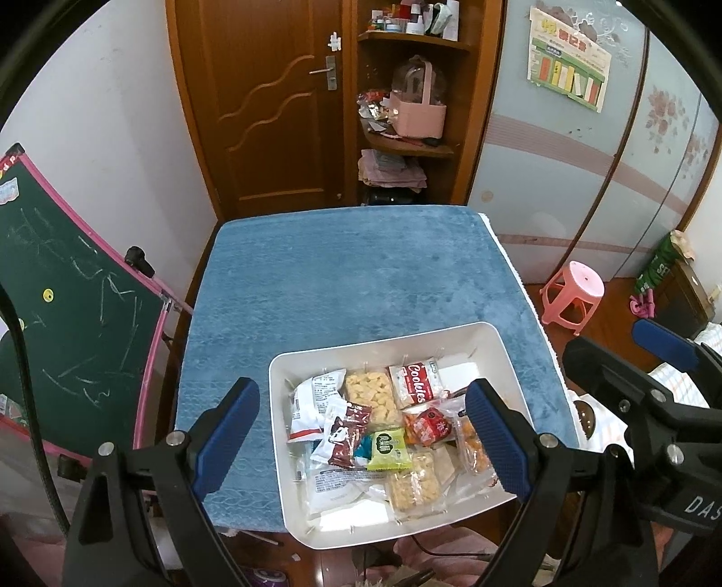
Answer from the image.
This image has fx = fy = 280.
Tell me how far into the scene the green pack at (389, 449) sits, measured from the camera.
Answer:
11.4 in
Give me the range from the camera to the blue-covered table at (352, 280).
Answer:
20.5 in
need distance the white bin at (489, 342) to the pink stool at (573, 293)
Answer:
43.0 in
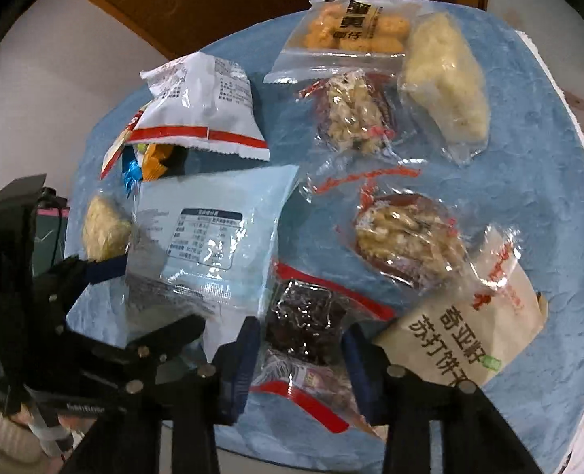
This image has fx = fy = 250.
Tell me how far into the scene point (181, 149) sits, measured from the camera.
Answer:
7.7 in
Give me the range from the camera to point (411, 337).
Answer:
4.1 in
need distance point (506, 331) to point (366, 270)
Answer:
3.4 in
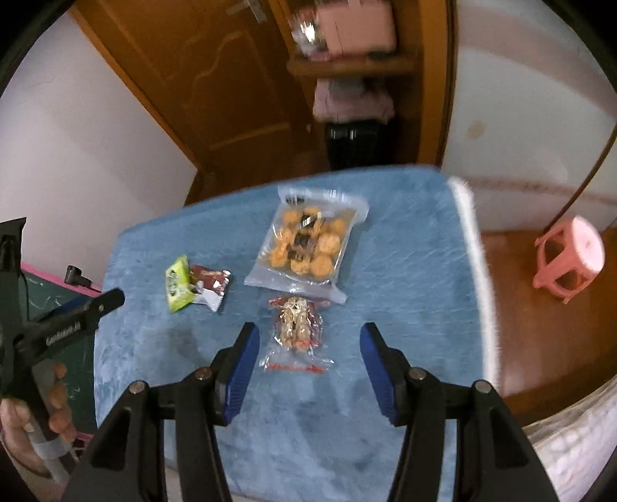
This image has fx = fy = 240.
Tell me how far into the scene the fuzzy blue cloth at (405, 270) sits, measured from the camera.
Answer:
9.1 in
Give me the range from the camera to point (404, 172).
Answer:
10.9 in
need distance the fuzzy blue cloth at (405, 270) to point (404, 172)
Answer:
5.5 in
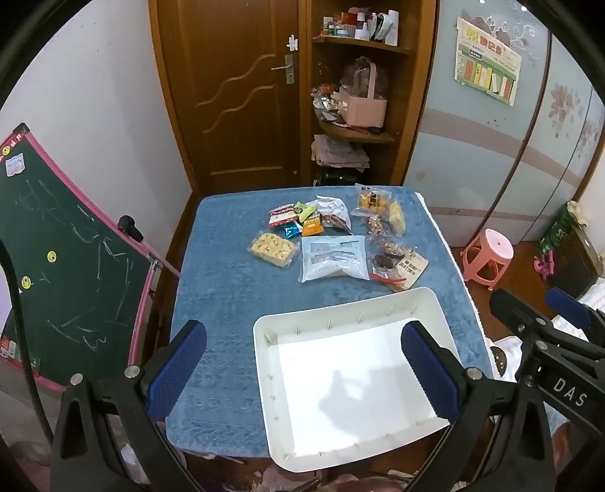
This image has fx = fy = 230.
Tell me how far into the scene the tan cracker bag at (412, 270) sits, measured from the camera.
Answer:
18.8 in
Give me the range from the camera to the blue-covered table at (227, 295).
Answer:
18.1 in
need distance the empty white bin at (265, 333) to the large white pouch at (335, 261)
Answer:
7.7 in
